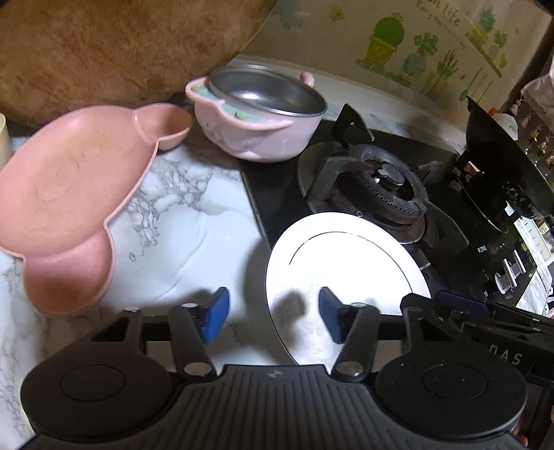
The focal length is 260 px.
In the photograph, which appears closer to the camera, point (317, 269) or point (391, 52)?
point (317, 269)

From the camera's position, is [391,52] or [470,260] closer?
[470,260]

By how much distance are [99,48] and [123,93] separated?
2.68 inches

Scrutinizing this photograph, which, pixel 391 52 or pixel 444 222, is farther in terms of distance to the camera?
pixel 391 52

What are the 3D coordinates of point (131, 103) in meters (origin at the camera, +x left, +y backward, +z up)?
(0.170, -0.249, 0.151)

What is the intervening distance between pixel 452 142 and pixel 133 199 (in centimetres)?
93.5

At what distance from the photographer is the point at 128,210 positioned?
7.92 inches

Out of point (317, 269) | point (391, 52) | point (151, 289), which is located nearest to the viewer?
point (151, 289)

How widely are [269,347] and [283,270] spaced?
0.186 feet

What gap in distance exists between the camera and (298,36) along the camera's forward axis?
1.156 ft

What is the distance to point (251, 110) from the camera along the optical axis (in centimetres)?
20.2

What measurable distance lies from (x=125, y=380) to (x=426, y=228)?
30.9 centimetres

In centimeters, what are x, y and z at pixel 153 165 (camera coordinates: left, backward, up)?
(12.4, -24.1, 6.7)

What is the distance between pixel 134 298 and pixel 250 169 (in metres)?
0.176

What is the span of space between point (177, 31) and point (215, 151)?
0.149 m

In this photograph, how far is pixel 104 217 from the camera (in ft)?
0.605

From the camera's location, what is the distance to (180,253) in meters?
0.195

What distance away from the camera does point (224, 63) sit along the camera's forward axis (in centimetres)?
26.0

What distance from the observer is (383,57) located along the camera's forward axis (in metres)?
0.419

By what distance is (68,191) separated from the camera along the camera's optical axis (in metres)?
0.188

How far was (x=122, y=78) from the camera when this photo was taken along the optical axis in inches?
8.50

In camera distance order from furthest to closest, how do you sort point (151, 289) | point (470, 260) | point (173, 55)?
point (470, 260), point (173, 55), point (151, 289)

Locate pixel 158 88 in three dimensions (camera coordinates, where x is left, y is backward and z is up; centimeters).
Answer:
(13.6, -25.1, 16.6)
